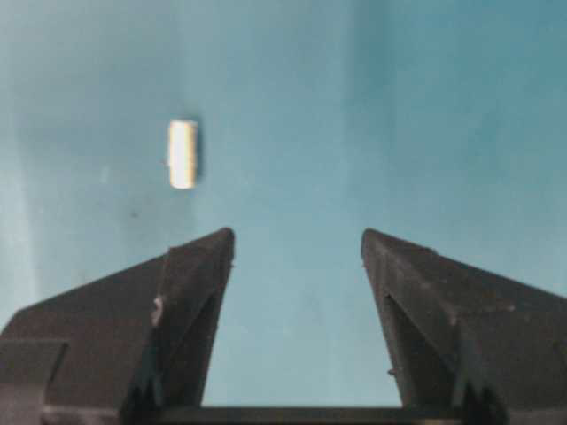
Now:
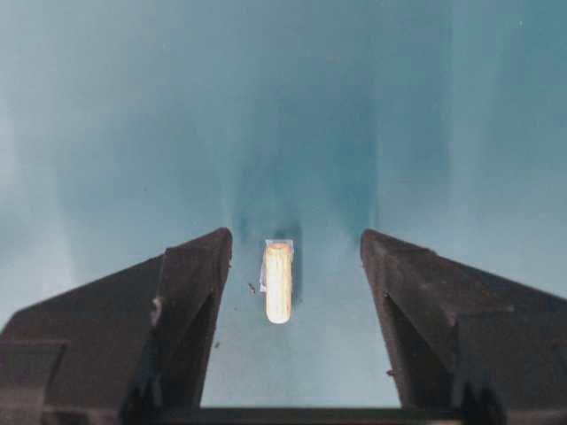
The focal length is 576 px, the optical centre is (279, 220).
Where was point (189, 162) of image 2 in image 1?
[145, 66]
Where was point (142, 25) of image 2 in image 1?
out of view
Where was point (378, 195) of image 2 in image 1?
[295, 99]
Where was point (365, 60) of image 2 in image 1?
out of view
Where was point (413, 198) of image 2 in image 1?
[323, 103]
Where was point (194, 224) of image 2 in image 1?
[148, 118]
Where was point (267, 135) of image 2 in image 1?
[207, 47]
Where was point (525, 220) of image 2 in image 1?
[416, 125]
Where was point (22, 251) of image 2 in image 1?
[13, 135]
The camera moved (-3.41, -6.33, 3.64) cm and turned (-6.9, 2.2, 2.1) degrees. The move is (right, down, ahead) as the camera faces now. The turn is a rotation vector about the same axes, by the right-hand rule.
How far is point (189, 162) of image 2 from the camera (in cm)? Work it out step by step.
Match in image 1: (145, 66)
Lens distortion: small
Without the rotation = (145, 66) rotated by (6.9, -2.2, -2.1) degrees = (108, -7)
Shift in y = -7 − 162 = -169 px
Pixels from centre = -7 − 220 = -227 px
Depth = (focal length × move down − pixels from centre × move ahead) ÷ shift = (576 × (-6.33) − (-227) × 3.64) ÷ (-169) = (-3646.08 − (-826.28)) ÷ (-169) = -2819.8 ÷ (-169) = 16.7 cm
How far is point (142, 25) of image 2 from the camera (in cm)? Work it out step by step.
Match in image 1: out of view, so can't triangulate
Estimated depth ≈ 15.4 cm
